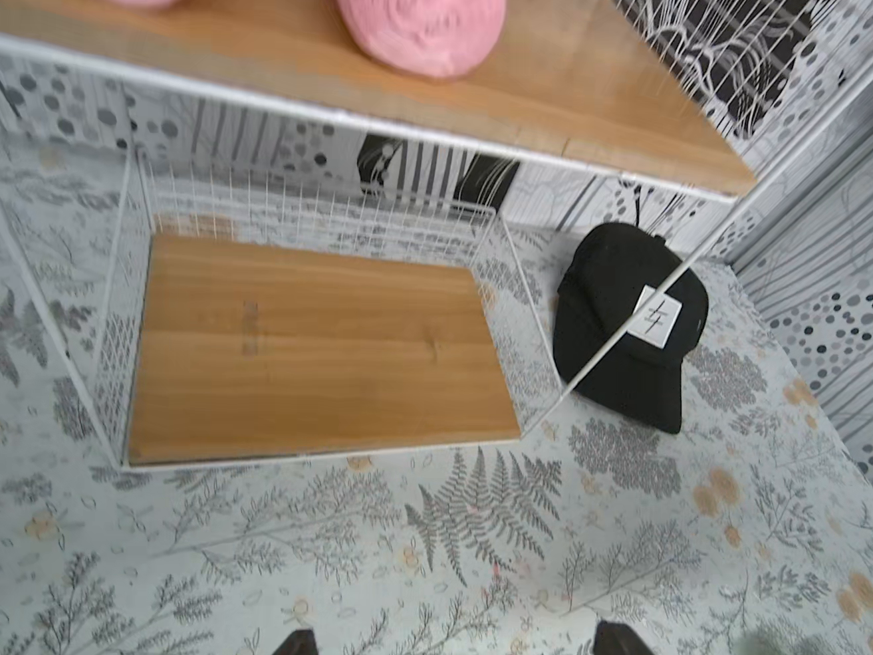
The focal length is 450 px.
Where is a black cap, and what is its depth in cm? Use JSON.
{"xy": [625, 259], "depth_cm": 48.2}
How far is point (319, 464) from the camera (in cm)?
33.5
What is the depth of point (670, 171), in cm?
19.1
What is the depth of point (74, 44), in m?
0.110
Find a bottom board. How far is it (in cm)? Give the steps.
Pixel: (306, 352)
Edges: (140, 349), (489, 331)
Size in pixels = √((489 − 140)² + (349 − 331)²) = 349 px
Real size ≈ 29.2 cm
Depth = focal length × real size / size in pixels = 450 × 29.2 / 349 = 37.7 cm
